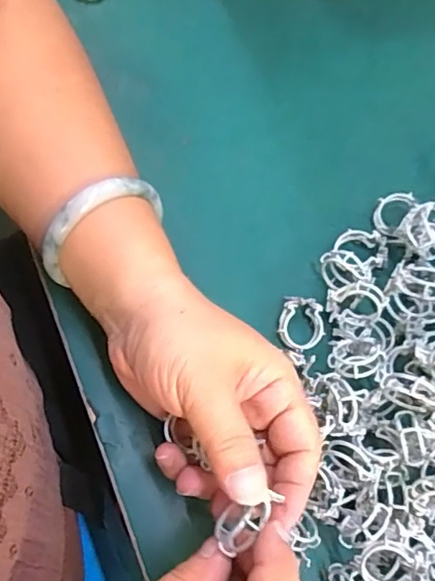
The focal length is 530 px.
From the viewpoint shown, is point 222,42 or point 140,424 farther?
point 222,42

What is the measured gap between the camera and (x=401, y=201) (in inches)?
13.77

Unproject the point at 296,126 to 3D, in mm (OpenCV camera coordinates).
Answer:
(47, -98, 369)

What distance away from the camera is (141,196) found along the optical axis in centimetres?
27.2

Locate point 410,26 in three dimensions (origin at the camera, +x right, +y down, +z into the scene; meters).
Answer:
(0.125, -0.169, 0.412)

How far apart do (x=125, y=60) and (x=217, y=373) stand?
9.60 inches

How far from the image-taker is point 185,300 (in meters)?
0.239

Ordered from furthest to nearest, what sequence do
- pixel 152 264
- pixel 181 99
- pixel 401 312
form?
pixel 181 99 → pixel 401 312 → pixel 152 264

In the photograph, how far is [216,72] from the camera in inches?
14.97

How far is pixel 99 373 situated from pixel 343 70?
0.256 meters

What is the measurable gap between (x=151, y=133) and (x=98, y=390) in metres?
0.170

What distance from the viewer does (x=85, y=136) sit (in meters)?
0.268

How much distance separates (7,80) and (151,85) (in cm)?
12.4

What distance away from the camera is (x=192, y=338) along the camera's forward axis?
0.226m

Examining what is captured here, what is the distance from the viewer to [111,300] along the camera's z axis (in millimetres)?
251

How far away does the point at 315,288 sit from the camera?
0.329 metres

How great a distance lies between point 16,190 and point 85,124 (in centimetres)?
4.6

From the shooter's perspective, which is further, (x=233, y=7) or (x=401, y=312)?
(x=233, y=7)

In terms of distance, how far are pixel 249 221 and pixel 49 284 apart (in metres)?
0.129

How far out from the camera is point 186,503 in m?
0.276

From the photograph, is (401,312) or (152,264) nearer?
(152,264)

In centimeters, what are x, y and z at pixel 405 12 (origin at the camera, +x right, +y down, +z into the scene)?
(12.3, -17.9, 41.7)

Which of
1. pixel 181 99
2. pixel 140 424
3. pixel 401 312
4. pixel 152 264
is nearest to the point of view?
pixel 152 264
